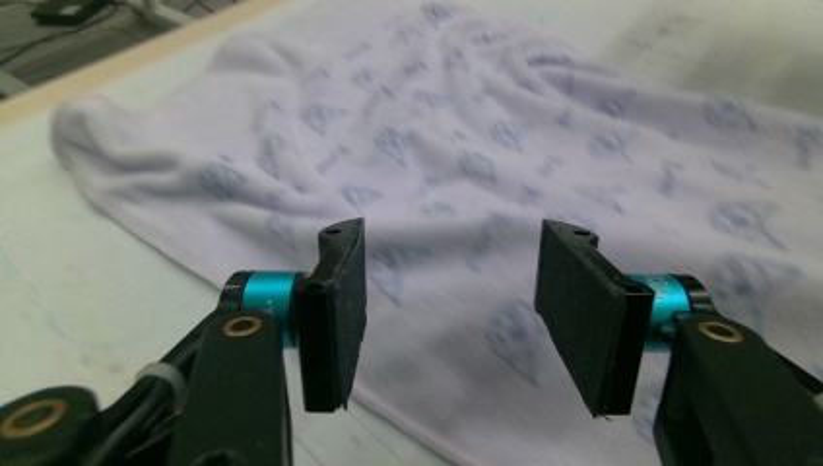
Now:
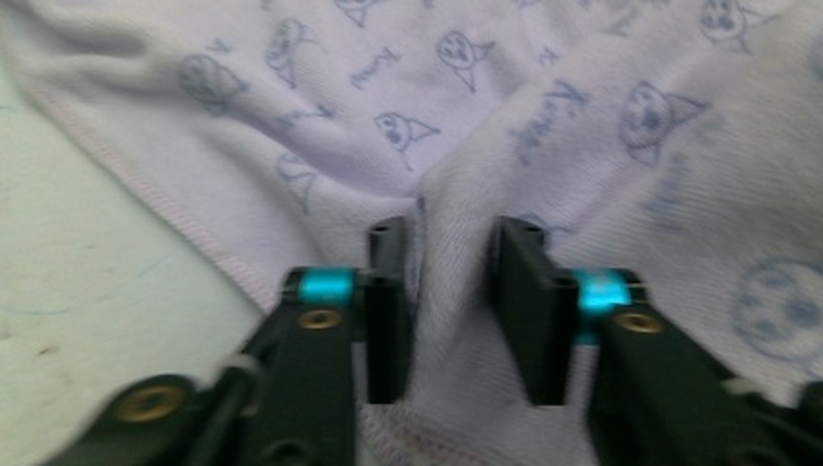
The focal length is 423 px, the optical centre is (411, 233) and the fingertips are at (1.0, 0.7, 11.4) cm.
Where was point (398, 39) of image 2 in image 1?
[349, 139]
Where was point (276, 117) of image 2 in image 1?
[267, 194]
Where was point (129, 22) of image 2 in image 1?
[165, 149]
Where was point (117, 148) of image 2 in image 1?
[159, 231]
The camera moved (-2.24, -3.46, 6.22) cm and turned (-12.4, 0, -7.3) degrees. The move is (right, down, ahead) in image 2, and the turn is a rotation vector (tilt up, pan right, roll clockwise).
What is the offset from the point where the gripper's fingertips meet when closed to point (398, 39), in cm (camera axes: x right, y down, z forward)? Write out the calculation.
Same point in image 1: (349, 139)
Lens distortion: small
With the camera's turn undone = (349, 139) rotated by (12.4, 0, 7.3) degrees = (364, 29)
Shift in x = 364 - 398 = -34 px
Pixels from centre = 364 - 411 = -47 px
Depth = (focal length * move right - pixels from centre * move ahead) / shift = (423 * (-2.24) - (-47) * 6.22) / (-34) = (-947.52 - (-292.34)) / (-34) = -655.18 / (-34) = 19.3 cm
Right of the camera = (x - centre x) * depth / focal length = (398 - 411) * 19.3 / 423 = -0.6 cm
Down from the camera = (y - centre y) * depth / focal length = (39 - 233) * 19.3 / 423 = -8.9 cm
From the fingertips = (right, down, depth) - fingertips = (-0.6, -8.9, 19.3) - (1.0, 0.7, 11.4) = (-1.6, -9.6, 7.9) cm
If I closed now, would that point be between the fingertips? no
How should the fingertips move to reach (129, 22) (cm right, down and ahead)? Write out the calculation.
Same point in image 1: (165, 149)
Lens distortion: small
With the camera's turn undone = (165, 149) rotated by (12.4, 0, 7.3) degrees = (165, 14)
Shift in x = 165 - 129 = 36 px
Pixels from centre = 165 - 411 = -246 px
Depth = (focal length * move right - pixels from centre * move ahead) / shift = (423 * (-2.24) - (-246) * 6.22) / 36 = (-947.52 - (-1530.12)) / 36 = 582.6 / 36 = 16.2 cm
Right of the camera ~ -11.0 cm
Down from the camera ~ -8.2 cm
From the fingertips = (right, down, depth) - fingertips = (-11.0, -8.2, 16.2) - (1.0, 0.7, 11.4) = (-12.0, -8.9, 4.8) cm
If I closed now, would that point be between the fingertips? no
